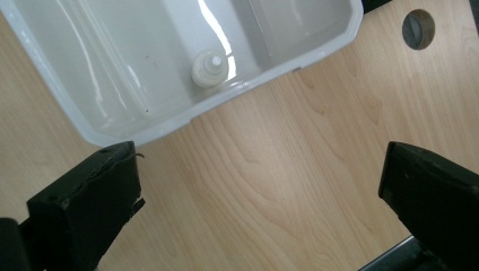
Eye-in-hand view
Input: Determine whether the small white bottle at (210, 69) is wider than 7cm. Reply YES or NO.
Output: NO
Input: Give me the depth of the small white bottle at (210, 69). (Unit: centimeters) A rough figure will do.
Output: 25
